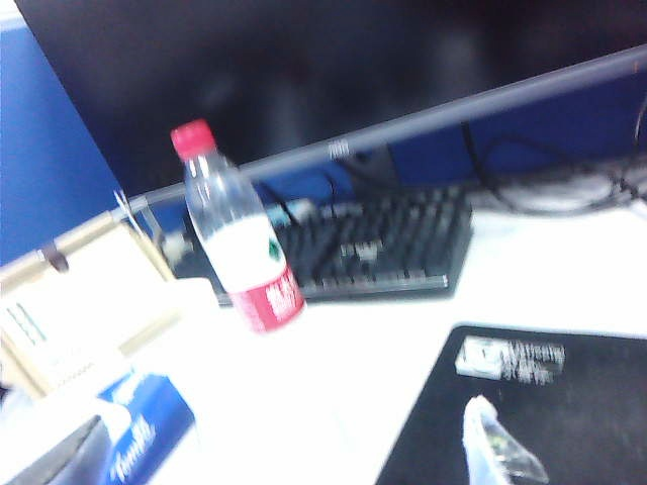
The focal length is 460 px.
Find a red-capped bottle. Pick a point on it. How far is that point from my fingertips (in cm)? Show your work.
Where the fingertips would meet: pixel (286, 419), depth ≈ 9.6 cm
Red-capped bottle: pixel (235, 231), depth ≈ 38.9 cm
Ahead = object depth - fingertip depth = 38.9 - 9.6 = 29.3 cm
Right of the fingertips ≈ -7.1 cm
Down from the fingertips ≈ -4.5 cm
Distance = √(ahead² + right² + down²) = √(29.3² + (-7.1)² + (-4.5)²) = 30.5 cm
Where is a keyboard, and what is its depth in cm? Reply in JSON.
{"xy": [394, 245], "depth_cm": 47.2}
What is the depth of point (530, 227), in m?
0.49
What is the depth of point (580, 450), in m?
0.27
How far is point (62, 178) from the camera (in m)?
0.78
